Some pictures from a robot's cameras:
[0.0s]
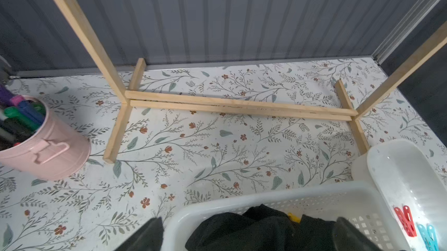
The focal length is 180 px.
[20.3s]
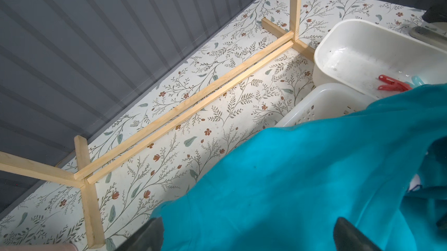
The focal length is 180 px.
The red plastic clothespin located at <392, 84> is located 42.8 cm from the end effector's fingertips.
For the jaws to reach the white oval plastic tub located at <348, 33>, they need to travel 22.6 cm to the right, 8.6 cm up and 37.4 cm forward.
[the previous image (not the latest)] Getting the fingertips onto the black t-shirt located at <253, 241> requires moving 0.8 cm to the right, 10.9 cm down and 6.0 cm forward.
